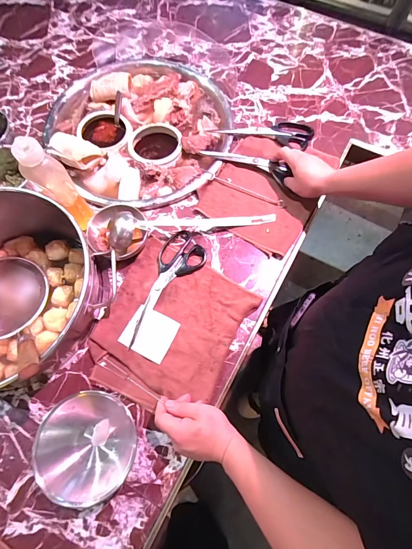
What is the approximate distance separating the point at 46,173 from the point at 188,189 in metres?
0.278

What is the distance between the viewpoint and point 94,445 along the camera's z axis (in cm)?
51.1

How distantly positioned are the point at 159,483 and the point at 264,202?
55.1 centimetres

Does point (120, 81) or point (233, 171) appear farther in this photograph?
point (120, 81)

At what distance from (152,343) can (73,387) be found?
0.156 meters

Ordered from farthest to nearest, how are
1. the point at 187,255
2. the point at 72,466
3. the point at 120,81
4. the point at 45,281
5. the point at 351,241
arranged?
the point at 351,241 → the point at 120,81 → the point at 45,281 → the point at 187,255 → the point at 72,466

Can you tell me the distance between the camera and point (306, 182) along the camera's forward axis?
60.5cm

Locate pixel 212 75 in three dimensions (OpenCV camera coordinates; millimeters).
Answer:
(17, -519, 815)

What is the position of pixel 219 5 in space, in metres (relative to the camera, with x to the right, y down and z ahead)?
(0.040, -0.814, 0.945)

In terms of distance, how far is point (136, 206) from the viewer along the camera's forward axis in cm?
66.4

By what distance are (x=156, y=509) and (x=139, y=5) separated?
4.172 ft

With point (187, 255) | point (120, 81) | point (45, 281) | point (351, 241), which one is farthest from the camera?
point (351, 241)

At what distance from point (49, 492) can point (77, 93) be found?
2.732 feet

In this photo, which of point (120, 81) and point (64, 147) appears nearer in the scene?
point (64, 147)

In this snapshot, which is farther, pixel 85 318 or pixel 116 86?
pixel 116 86

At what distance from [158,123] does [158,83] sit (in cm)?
14.6

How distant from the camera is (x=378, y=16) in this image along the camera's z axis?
6.834 feet

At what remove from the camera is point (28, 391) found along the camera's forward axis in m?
0.546

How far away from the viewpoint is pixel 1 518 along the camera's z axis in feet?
1.574

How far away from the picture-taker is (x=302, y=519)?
0.334 metres

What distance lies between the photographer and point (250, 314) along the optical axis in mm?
589

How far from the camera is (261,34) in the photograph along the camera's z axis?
2.896 feet

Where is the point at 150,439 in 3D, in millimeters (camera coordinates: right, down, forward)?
(-92, 274, 518)
